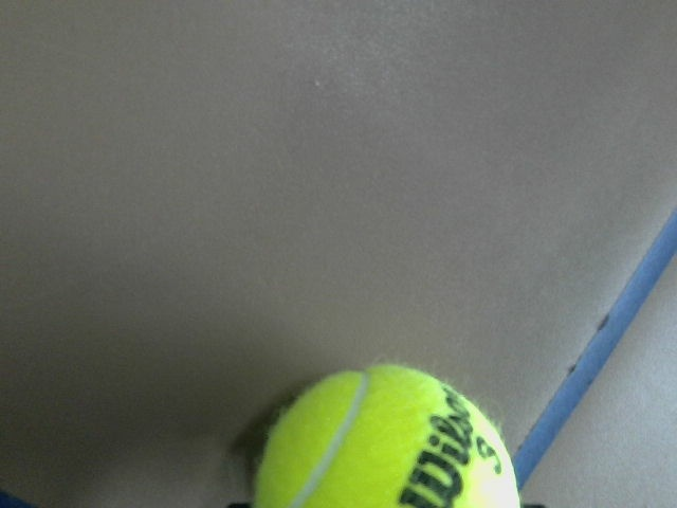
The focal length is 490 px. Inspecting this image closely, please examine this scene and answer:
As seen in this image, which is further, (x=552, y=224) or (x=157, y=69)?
(x=552, y=224)

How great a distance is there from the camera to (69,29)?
0.134 m

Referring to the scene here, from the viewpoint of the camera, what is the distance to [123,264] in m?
0.143

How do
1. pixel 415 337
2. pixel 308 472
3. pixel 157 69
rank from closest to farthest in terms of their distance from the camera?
pixel 308 472 < pixel 157 69 < pixel 415 337

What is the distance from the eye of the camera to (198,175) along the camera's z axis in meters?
0.145

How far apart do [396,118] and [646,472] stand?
0.537 ft

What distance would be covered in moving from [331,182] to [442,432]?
3.12 inches

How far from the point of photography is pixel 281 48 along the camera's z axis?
14.6cm

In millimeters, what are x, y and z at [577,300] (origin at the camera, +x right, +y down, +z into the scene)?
(84, 17, 173)

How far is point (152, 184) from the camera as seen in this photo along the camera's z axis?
0.468 feet

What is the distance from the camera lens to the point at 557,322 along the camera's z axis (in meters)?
0.172

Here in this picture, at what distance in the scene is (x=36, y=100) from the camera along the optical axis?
135mm

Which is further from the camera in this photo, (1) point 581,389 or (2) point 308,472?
(1) point 581,389

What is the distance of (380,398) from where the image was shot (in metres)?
0.118

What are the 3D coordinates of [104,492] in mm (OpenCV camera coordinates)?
(-72, 73, 148)

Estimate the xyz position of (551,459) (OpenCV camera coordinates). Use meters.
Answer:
(0.077, 0.075, 0.177)

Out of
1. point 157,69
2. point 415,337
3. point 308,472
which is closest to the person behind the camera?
point 308,472

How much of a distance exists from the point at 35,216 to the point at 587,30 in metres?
0.183

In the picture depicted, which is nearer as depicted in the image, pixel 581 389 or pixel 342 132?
pixel 342 132

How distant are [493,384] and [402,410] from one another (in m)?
0.067

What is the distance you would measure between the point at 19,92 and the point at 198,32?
0.169 ft

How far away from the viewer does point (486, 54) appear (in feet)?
0.518

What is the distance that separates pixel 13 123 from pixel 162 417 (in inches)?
3.72
